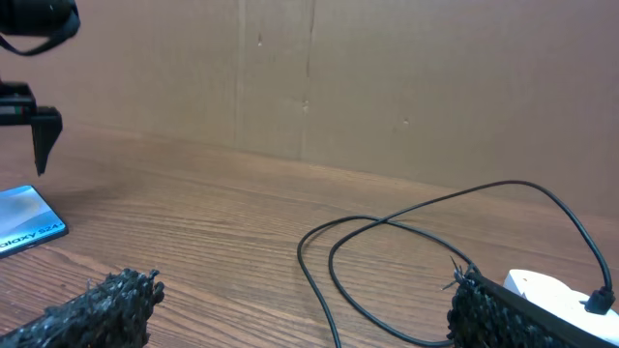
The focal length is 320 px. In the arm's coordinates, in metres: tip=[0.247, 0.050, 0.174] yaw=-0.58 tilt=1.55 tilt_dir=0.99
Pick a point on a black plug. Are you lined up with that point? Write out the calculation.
Black plug: at (598, 304)
Going straight down, the gripper lands: below the image
Gap right in the image ≈ 0.258 m
Gap up in the image ≈ 0.122 m
Image right, in the arm's axes = (cos(yaw), sin(yaw)) = (cos(-0.58), sin(-0.58)) = (0.836, -0.548)
Image up, in the arm's axes = (-sin(yaw), cos(yaw)) = (0.548, 0.836)
Move = gap right · image right + gap up · image up = 0.258 · (0.836, -0.548) + 0.122 · (0.548, 0.836) = (0.283, -0.039) m
Goal = tip + move = (0.247, 0.050) + (0.283, -0.039) = (0.530, 0.011) m
Distance to move = √(0.283² + (-0.039)²) = 0.286 m
Lined up (within 0.02 m)? 0.286 ≥ 0.02, so no
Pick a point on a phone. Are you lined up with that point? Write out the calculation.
Phone: at (33, 225)
Going straight down, the gripper lands: below the image
Gap right in the image ≈ -0.328 m
Gap up in the image ≈ 0.248 m
Image right, in the arm's axes = (cos(yaw), sin(yaw)) = (cos(-0.58), sin(-0.58)) = (0.836, -0.548)
Image up, in the arm's axes = (-sin(yaw), cos(yaw)) = (0.548, 0.836)
Move = gap right · image right + gap up · image up = -0.328 · (0.836, -0.548) + 0.248 · (0.548, 0.836) = (-0.138, 0.387) m
Goal = tip + move = (0.247, 0.050) + (-0.138, 0.387) = (0.109, 0.437) m
Distance to move = √((-0.138)² + 0.387²) = 0.411 m
Lined up (within 0.02 m)? 0.411 ≥ 0.02, so no
